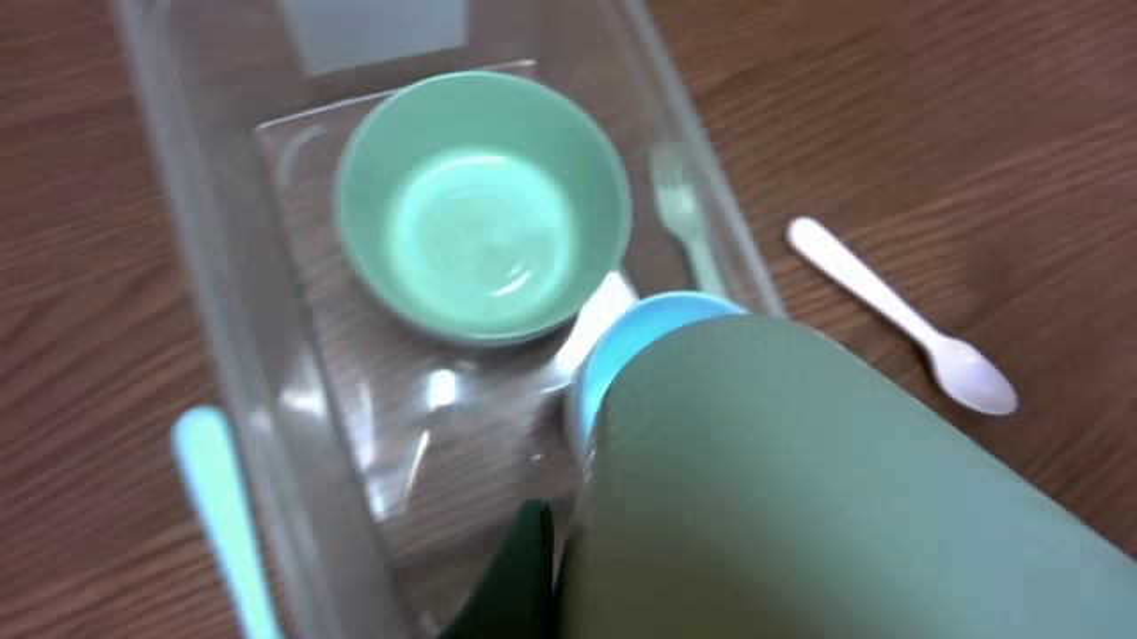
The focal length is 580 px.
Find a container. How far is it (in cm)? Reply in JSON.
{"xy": [397, 425], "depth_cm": 27.5}
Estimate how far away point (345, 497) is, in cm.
26.6
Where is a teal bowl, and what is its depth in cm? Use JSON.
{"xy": [484, 196], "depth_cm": 28.8}
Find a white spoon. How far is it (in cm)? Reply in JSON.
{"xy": [972, 382], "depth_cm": 32.4}
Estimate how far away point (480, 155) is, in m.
0.289
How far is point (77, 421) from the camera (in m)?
0.251
